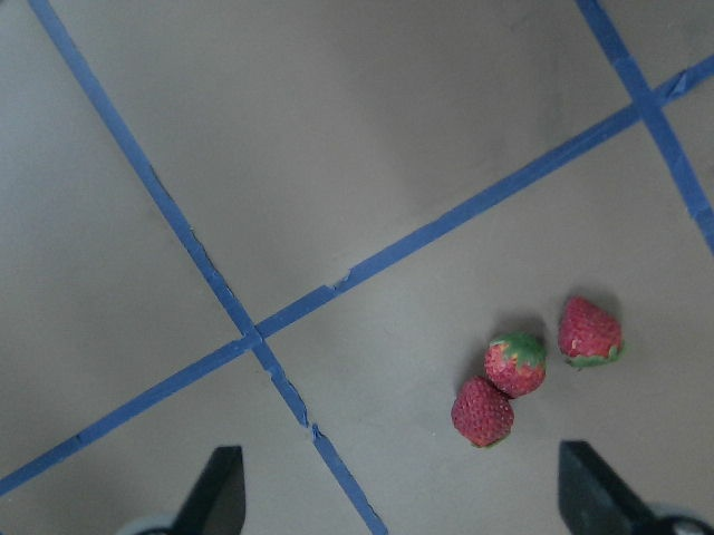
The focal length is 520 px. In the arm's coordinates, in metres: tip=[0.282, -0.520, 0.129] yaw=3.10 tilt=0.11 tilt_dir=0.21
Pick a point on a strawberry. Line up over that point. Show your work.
Strawberry: at (514, 356)
Spot straight below the gripper: (408, 339)
Gap right in the image: about 0.054 m
Gap up in the image: about -0.002 m
Image right, in the arm's axes = (cos(yaw), sin(yaw)) = (cos(3.10), sin(3.10)) = (-0.999, 0.042)
Image up, in the arm's axes = (-sin(yaw), cos(yaw)) = (-0.042, -0.999)
Move = gap right * image right + gap up * image up = 0.054 * (-0.999, 0.042) + (-0.002) * (-0.042, -0.999) = (-0.054, 0.004) m
Target = tip + move = (0.282, -0.520) + (-0.054, 0.004) = (0.228, -0.516) m
Length of the move = sqrt((-0.054)^2 + 0.004^2) = 0.054 m
Lined up to begin with (within 0.02 m)? 0.054 >= 0.02, so no
